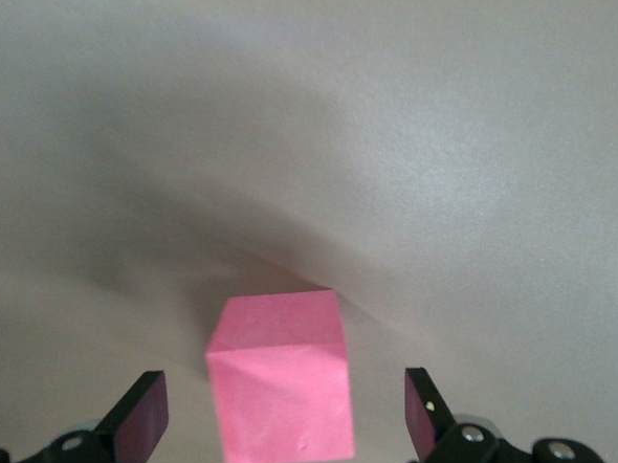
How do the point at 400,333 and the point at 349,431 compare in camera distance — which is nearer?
the point at 349,431

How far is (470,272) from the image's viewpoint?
0.22m

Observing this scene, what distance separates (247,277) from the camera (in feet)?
0.72

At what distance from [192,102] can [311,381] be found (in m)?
0.14

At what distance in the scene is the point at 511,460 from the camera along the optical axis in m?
0.10

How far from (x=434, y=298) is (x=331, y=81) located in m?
0.13

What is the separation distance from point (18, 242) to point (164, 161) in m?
0.09

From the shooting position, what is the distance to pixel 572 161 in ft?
0.68

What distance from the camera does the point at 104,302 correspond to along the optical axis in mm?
223

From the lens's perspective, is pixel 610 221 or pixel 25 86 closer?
pixel 25 86

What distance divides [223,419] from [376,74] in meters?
0.17

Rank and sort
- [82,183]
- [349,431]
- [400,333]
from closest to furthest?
[349,431]
[82,183]
[400,333]

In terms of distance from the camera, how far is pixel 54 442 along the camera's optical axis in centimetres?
10.4

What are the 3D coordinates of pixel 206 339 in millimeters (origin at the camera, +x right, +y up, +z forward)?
(-58, -61, 230)

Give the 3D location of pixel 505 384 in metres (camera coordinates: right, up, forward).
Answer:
(0.117, -0.092, 0.239)

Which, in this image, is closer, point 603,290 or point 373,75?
point 373,75

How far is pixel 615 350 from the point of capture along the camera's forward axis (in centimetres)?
23.5

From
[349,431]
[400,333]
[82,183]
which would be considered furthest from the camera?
[400,333]

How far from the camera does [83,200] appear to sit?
20.9 cm

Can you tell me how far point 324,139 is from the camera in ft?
0.66

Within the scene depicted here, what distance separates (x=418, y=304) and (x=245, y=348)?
10.2cm

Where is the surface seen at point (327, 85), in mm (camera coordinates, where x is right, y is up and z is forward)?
(9, 71, 196)
